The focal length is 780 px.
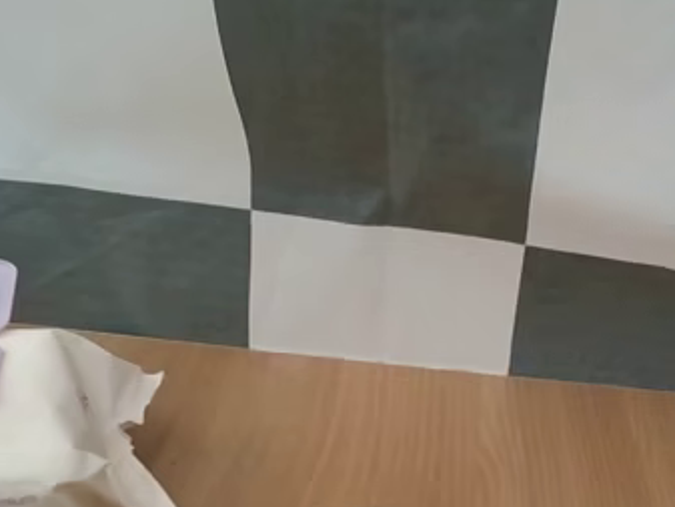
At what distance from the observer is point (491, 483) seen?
0.345 meters

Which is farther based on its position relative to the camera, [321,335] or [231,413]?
[321,335]

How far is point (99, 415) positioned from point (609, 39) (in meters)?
0.266

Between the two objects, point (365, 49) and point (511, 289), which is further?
point (511, 289)

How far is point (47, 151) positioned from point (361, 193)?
6.94 inches

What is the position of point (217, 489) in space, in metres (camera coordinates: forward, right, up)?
(0.342, -0.052, -0.104)

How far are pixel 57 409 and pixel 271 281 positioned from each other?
0.198m

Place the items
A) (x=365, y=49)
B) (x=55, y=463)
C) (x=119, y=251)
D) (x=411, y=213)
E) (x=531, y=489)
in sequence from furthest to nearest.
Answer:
(x=119, y=251) → (x=411, y=213) → (x=365, y=49) → (x=531, y=489) → (x=55, y=463)

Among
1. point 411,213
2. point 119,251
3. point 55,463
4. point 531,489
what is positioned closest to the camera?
point 55,463

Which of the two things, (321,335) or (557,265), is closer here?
(557,265)

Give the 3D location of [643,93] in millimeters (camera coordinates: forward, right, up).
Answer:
(354, 143, 75)

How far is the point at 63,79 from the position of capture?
0.437 m

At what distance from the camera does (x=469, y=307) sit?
0.438 m

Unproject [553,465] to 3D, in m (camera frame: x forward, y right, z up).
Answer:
(0.357, 0.104, -0.102)

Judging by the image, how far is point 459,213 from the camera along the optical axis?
41.3cm

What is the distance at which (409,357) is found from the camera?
45.1 cm

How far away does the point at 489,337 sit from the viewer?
440 mm

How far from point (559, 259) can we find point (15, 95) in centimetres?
30.4

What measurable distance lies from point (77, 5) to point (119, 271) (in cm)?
14.5

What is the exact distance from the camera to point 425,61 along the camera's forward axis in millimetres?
370

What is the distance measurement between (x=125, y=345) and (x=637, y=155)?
30.2 centimetres

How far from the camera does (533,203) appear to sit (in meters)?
0.396

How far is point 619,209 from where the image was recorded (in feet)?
1.260
